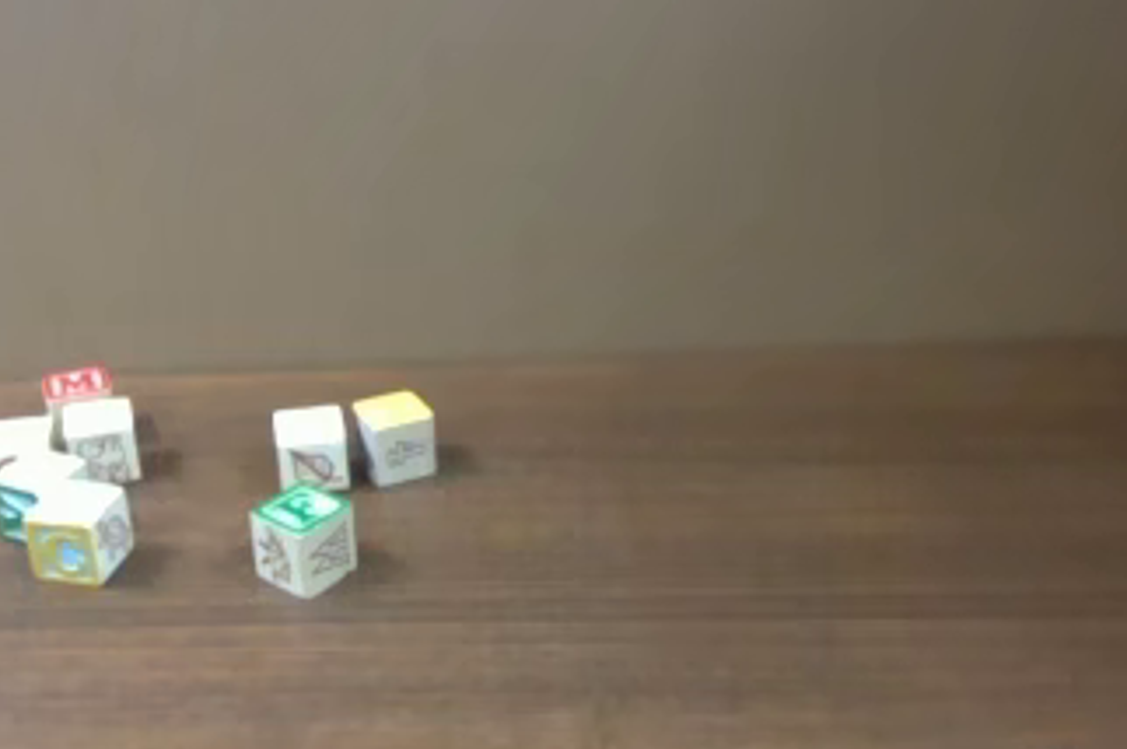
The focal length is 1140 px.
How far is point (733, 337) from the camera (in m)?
0.643
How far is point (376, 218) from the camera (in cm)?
60.6
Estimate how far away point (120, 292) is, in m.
0.619
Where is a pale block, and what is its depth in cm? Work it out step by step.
Position in the image: (302, 523)
Edges: (297, 488), (311, 596)
Span in pixels = √((311 − 297)² + (596 − 488)²) = 109 px
True span ≈ 4.2 cm
Depth = focal length × true span ÷ span in pixels = 1140 × 4.2 ÷ 109 = 43.9 cm
